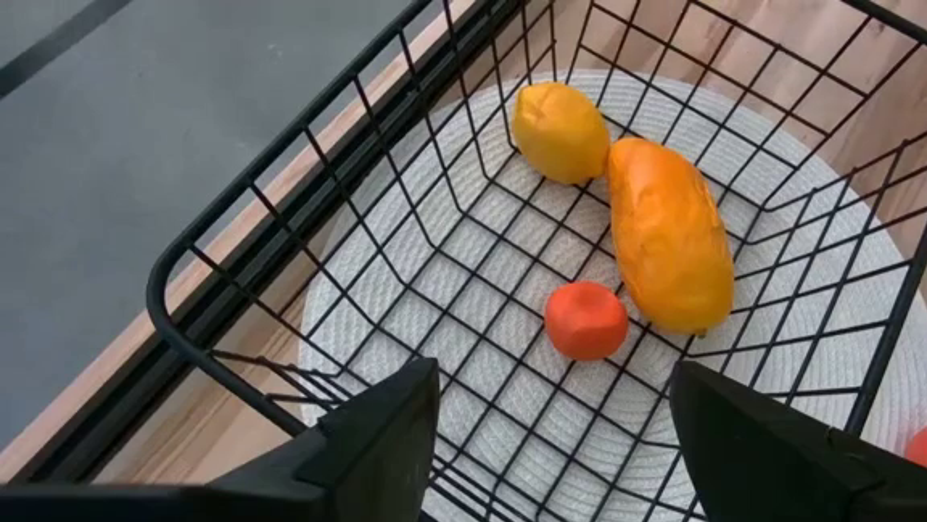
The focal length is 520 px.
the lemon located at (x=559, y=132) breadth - 5.6 cm
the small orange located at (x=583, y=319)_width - 4.3 cm
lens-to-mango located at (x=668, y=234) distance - 26.1 cm
